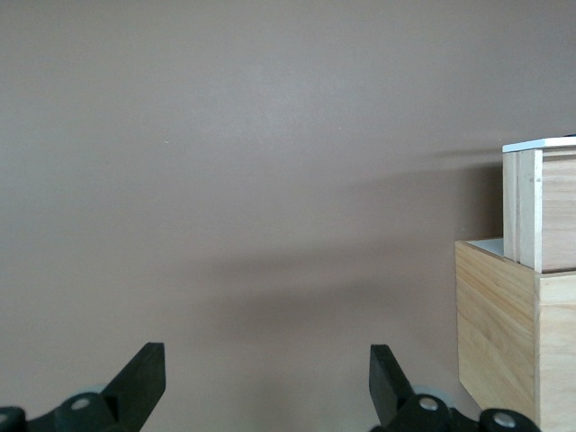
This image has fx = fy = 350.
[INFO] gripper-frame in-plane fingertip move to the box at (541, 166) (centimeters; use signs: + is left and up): [-29.1, 10.3]
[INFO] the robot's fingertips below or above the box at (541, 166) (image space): below
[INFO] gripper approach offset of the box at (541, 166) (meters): 0.233
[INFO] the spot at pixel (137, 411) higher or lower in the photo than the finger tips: lower
